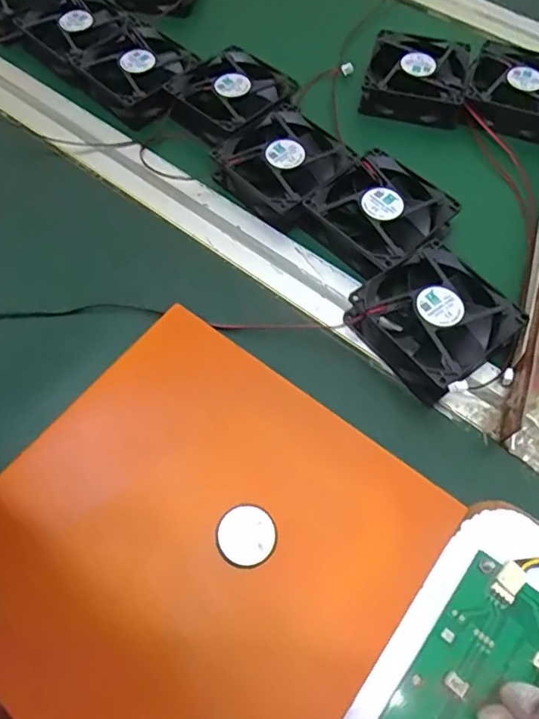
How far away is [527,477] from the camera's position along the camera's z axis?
31.1cm

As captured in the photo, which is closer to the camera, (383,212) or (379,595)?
(379,595)

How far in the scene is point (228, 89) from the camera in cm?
41.8

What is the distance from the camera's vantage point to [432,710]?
0.245 m

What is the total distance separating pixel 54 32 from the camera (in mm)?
466

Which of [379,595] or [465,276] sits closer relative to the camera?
[379,595]

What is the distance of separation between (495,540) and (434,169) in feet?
1.031

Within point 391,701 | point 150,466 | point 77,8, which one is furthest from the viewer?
point 77,8

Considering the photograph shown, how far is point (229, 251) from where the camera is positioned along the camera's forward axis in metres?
0.382

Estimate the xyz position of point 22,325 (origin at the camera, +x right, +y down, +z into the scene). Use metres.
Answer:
(-0.173, -0.024, 0.379)

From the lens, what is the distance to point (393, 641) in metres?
0.256

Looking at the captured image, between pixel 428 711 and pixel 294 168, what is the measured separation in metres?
0.331

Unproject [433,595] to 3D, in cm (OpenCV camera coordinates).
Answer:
(7.9, 11.3, 26.5)

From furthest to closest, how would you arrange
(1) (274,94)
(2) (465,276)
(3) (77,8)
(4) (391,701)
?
1. (3) (77,8)
2. (1) (274,94)
3. (2) (465,276)
4. (4) (391,701)

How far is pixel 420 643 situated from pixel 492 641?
3.3cm

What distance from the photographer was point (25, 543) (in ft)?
0.885

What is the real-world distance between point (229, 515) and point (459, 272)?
20.9cm

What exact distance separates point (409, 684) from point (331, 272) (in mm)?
241

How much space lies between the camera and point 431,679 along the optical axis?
9.83 inches

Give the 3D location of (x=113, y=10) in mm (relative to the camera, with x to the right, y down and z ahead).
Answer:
(-133, -298, 455)

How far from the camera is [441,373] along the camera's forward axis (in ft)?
1.010

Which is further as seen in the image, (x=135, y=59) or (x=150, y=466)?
(x=135, y=59)

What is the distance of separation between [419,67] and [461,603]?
39.3 cm
